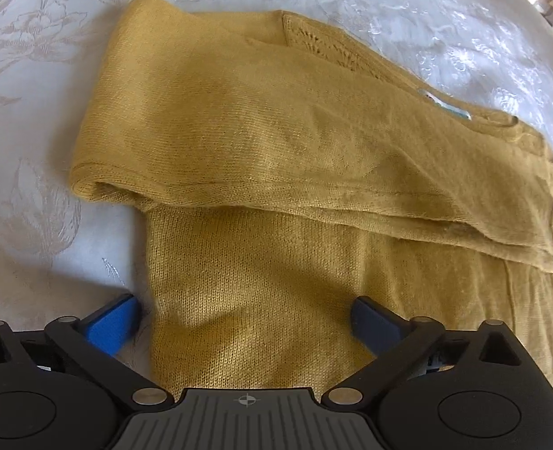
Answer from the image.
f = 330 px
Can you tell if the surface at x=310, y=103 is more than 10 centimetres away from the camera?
Yes.
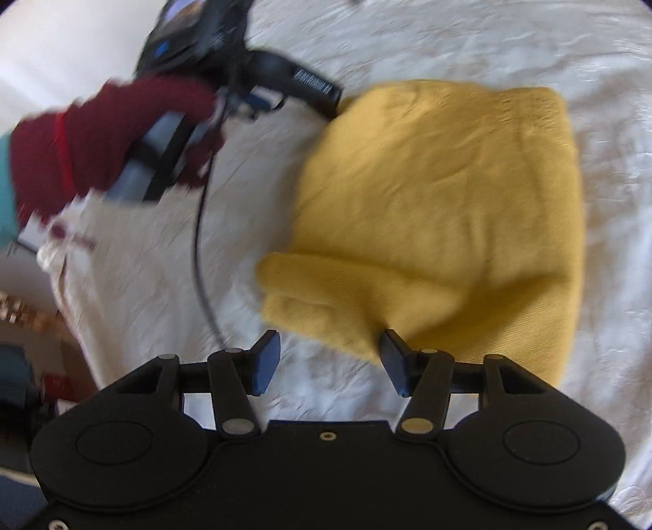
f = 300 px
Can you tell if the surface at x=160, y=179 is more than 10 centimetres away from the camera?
Yes.
